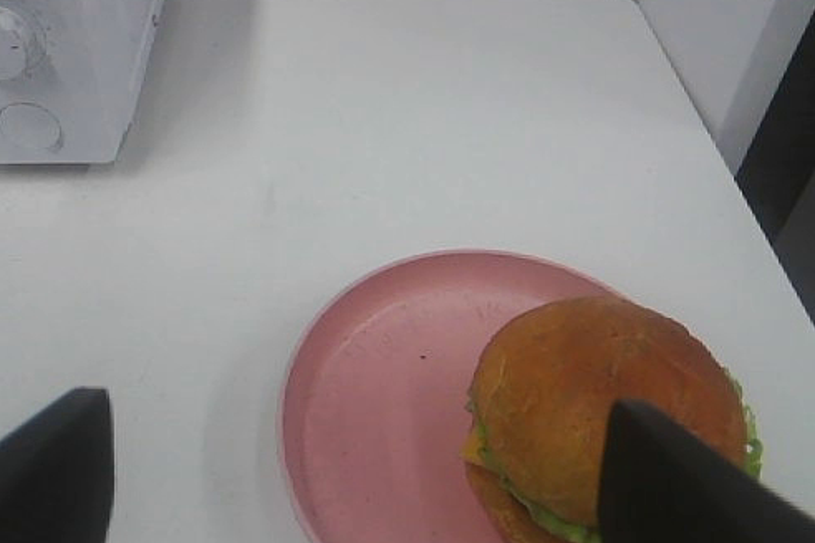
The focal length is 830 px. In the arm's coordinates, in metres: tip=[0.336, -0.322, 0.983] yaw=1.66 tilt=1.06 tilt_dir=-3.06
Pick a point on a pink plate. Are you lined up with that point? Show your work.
Pink plate: pixel (366, 449)
Where the gripper would land if lowered straight down: below the image
Offset right in the image: about 0.013 m
Offset up in the image: about 0.118 m
Image right, in the arm's axes = (cos(yaw), sin(yaw)) = (cos(1.66), sin(1.66)) = (-0.089, 0.996)
Image up, in the arm's axes = (-sin(yaw), cos(yaw)) = (-0.996, -0.089)
Move = offset right * image right + offset up * image up = 0.013 * (-0.089, 0.996) + 0.118 * (-0.996, -0.089) = (-0.119, 0.002) m
Target = tip + move = (0.336, -0.322) + (-0.119, 0.002) = (0.217, -0.320) m
Distance to move = sqrt((-0.119)^2 + 0.002^2) = 0.119 m
Lined up (within 0.02 m)? 0.119 >= 0.02, so no
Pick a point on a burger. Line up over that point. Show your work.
Burger: pixel (582, 418)
Where the gripper would land if lowered straight down: below the image
Offset right in the image: about 0.085 m
Offset up in the image: about 0.086 m
Image right, in the arm's axes = (cos(yaw), sin(yaw)) = (cos(1.66), sin(1.66)) = (-0.089, 0.996)
Image up, in the arm's axes = (-sin(yaw), cos(yaw)) = (-0.996, -0.089)
Move = offset right * image right + offset up * image up = 0.085 * (-0.089, 0.996) + 0.086 * (-0.996, -0.089) = (-0.093, 0.077) m
Target = tip + move = (0.336, -0.322) + (-0.093, 0.077) = (0.243, -0.245) m
Distance to move = sqrt((-0.093)^2 + 0.077^2) = 0.121 m
Lined up before moving (within 0.02 m)? 0.121 >= 0.02, so no
